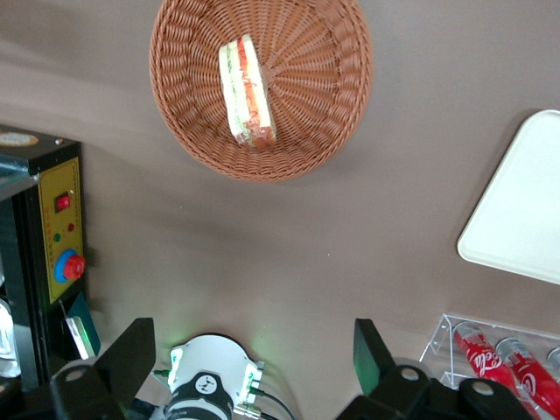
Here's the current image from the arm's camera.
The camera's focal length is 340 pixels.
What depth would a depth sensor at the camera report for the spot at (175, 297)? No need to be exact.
It's roughly 0.68 meters from the lens.
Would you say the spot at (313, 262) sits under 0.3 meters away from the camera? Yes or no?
No.
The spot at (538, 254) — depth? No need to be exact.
The camera is 0.59 meters from the spot at (538, 254).
